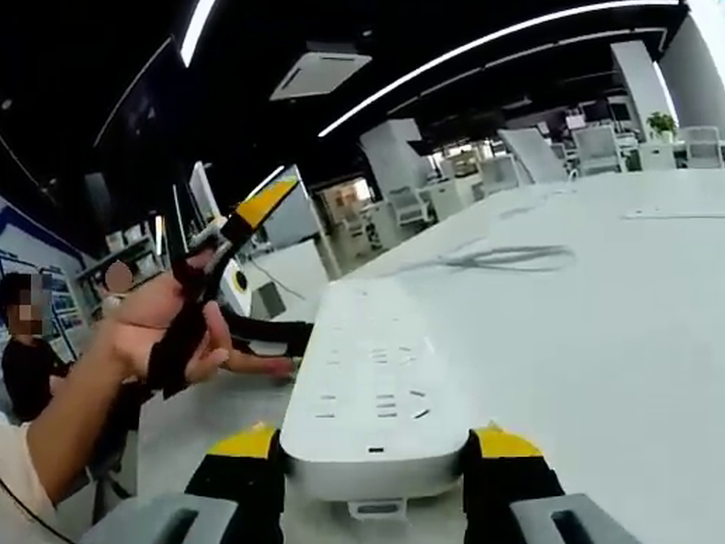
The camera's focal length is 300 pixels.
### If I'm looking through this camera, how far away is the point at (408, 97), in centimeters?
Approximately 485.5 cm.

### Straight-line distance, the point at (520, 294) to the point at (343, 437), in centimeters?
Estimated: 20.3 cm.

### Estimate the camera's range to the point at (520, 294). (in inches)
9.0 in.

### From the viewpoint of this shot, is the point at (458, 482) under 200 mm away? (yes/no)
Yes

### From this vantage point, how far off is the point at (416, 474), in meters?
It's 0.080 m away.

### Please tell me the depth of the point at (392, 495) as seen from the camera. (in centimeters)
It's 8.1 cm away.

